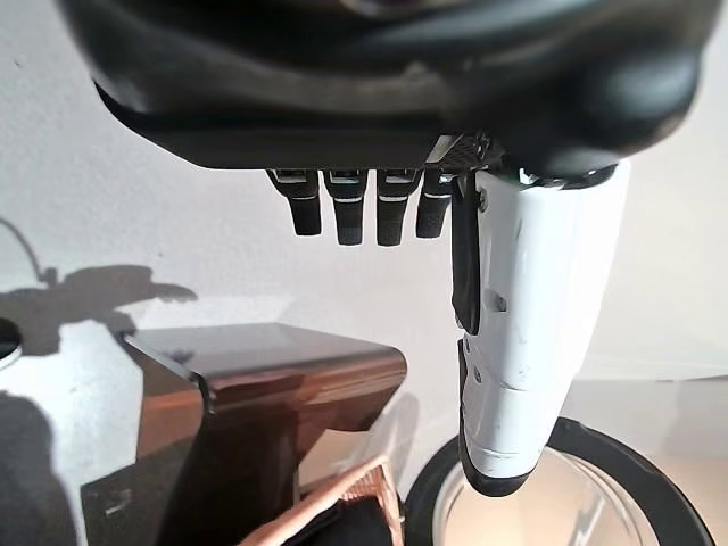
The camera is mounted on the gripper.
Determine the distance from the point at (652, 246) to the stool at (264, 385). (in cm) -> 147.0 centimeters
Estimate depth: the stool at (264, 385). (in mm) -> 345 millimeters
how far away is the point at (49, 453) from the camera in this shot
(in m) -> 0.502 meters
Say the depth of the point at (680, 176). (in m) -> 1.204 meters
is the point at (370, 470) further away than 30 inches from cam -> No
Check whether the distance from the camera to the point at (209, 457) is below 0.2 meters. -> No
